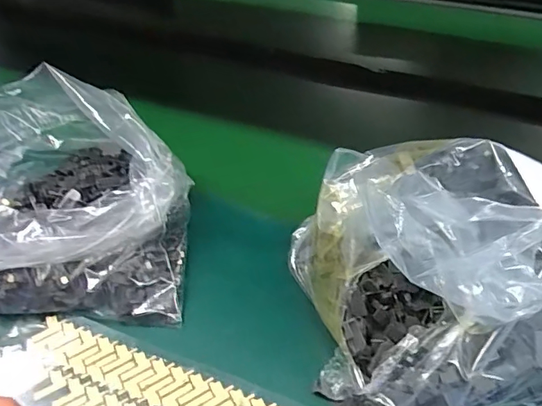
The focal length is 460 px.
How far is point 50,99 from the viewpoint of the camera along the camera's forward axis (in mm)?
445

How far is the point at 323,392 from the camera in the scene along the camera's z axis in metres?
0.32

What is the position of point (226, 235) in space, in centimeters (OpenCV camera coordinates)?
(-4.2, 3.2, 45.3)

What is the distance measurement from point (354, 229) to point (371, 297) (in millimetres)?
51

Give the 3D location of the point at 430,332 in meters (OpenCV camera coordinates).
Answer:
(0.100, 0.082, 0.281)

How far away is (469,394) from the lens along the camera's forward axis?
10.36 inches

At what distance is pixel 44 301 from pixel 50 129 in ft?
0.55

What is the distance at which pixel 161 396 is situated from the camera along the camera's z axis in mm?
340

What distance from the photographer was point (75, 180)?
1.458ft

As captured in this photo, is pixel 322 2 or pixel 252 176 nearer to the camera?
pixel 252 176

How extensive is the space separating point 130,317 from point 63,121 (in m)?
0.21

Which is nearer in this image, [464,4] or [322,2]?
[464,4]

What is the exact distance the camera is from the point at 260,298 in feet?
1.31

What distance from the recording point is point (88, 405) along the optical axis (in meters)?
0.34

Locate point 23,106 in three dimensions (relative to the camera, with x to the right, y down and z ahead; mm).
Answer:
(-223, -88, 440)

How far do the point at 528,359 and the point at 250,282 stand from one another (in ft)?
0.75

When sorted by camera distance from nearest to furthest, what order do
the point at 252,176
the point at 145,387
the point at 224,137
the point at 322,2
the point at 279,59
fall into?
1. the point at 145,387
2. the point at 252,176
3. the point at 224,137
4. the point at 279,59
5. the point at 322,2

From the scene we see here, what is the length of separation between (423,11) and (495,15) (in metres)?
0.13

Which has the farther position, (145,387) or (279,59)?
(279,59)

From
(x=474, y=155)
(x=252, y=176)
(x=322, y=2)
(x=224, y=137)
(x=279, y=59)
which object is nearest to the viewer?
(x=474, y=155)

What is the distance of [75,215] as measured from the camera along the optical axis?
390 millimetres

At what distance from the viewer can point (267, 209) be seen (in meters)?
0.47

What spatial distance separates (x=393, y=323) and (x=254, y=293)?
12.9 cm
